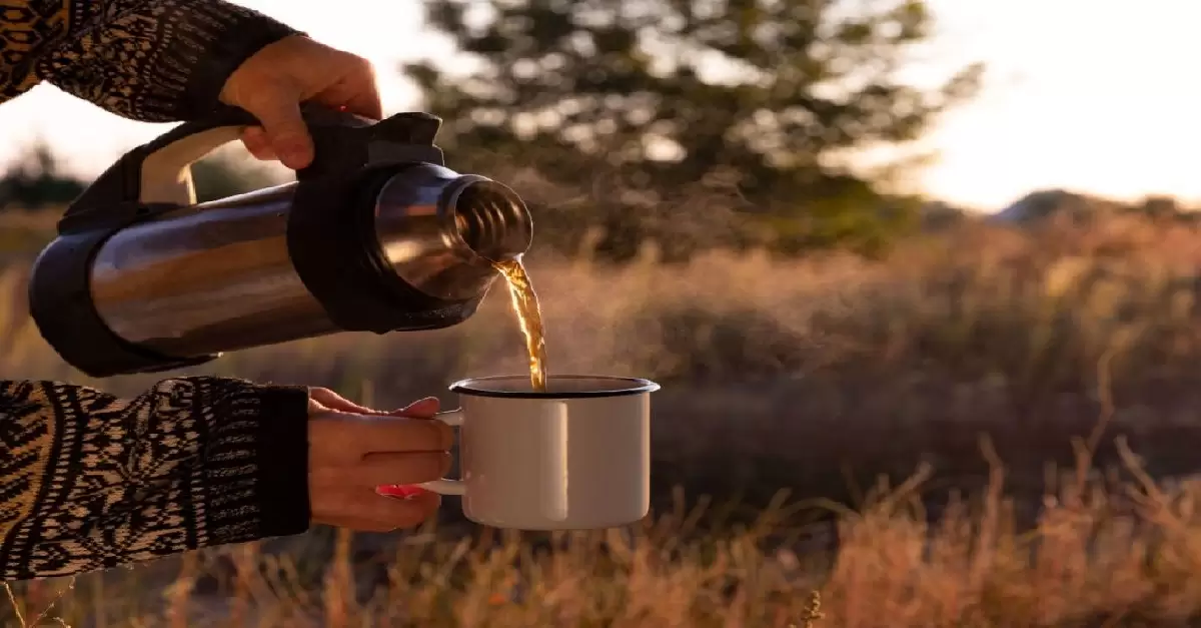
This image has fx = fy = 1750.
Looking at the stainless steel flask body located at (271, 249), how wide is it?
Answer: I'd say 0.111 metres.
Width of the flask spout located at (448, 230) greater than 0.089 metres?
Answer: no
